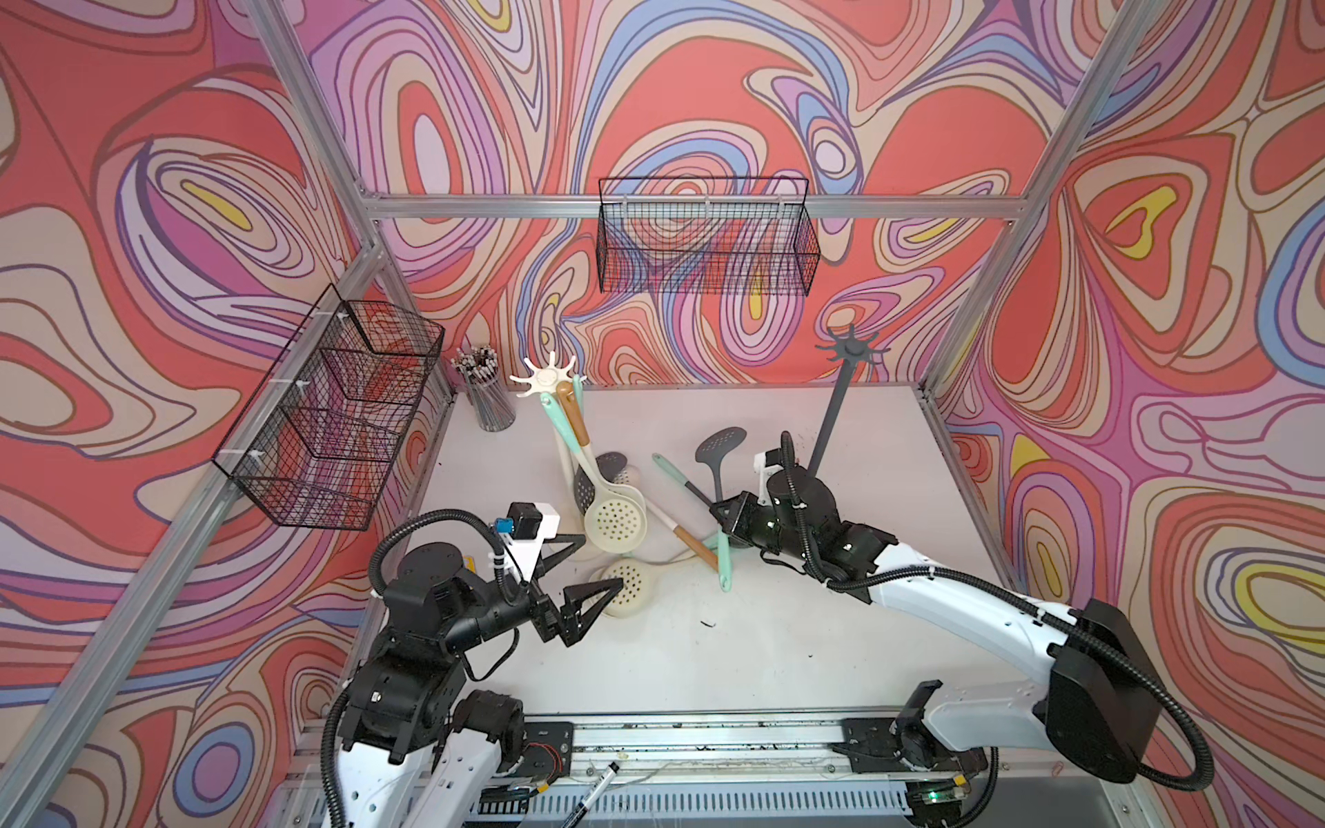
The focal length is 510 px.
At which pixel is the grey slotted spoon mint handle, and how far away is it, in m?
(666, 466), 1.075 m
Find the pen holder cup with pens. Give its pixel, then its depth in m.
(476, 367), 1.012 m
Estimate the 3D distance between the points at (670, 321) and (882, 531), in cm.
69.5
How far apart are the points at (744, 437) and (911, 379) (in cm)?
64.1
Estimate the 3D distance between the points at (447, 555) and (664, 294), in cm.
76.0
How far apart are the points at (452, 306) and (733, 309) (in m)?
0.610
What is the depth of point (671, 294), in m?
1.079
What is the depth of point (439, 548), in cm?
48.7
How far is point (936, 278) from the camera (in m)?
1.050
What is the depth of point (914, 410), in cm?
120.1
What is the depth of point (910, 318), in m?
1.122
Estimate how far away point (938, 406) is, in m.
1.246
